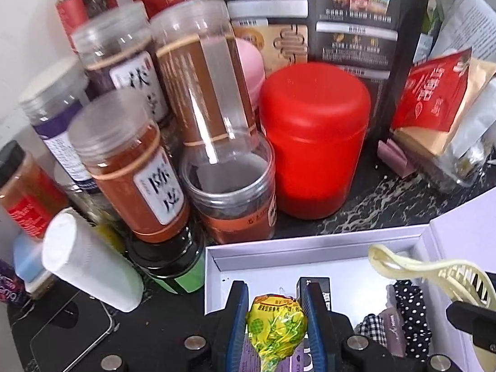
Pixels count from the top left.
true distance the lollipop located at (275, 318) to the red plastic canister located at (313, 106) - 164 mm
closer one (the lollipop located at (275, 318), the red plastic canister located at (313, 106)) - the lollipop
the cream plastic banana hair clip located at (464, 282) z-depth - 115 mm
the red plastic canister located at (313, 106) real width - 84 mm
